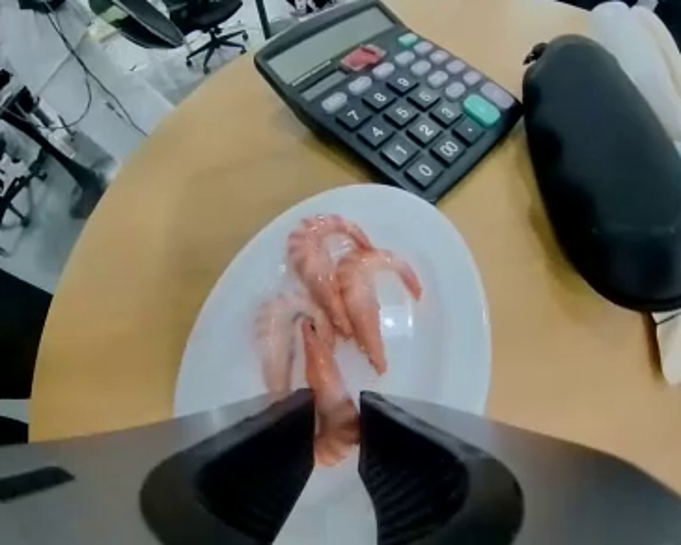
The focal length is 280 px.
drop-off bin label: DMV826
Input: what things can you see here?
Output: shrimp, a white plate, a calculator, a black case, a round table, gripper jaws, office chairs
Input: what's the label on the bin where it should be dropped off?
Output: DMV826
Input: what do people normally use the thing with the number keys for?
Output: doing sums
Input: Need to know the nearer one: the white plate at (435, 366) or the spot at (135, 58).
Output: The white plate at (435, 366) is closer.
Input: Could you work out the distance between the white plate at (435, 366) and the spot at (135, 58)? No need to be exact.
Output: 365 cm or so.
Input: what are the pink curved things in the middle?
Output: they look like shrimp.
